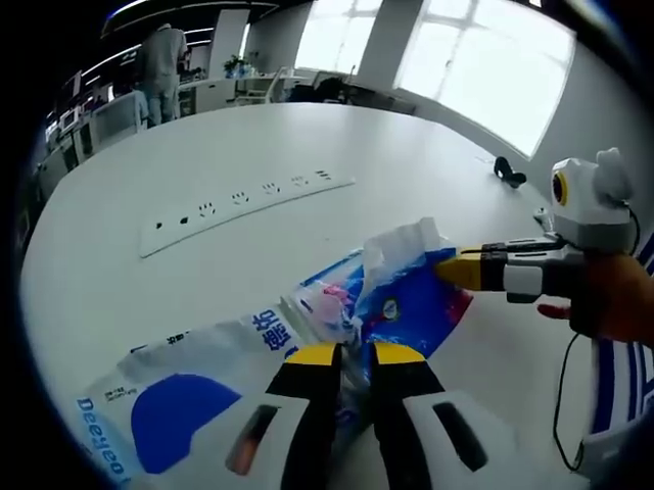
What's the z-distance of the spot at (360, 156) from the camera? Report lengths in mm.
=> Roughly 384 mm
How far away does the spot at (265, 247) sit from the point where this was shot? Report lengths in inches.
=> Roughly 7.4 in
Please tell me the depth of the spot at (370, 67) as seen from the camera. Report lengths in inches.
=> Roughly 80.1 in
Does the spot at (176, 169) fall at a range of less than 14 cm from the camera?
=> No
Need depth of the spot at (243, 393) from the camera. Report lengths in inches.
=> Roughly 3.8 in
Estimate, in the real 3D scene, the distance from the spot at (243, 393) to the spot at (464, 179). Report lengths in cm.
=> Roughly 59.6 cm
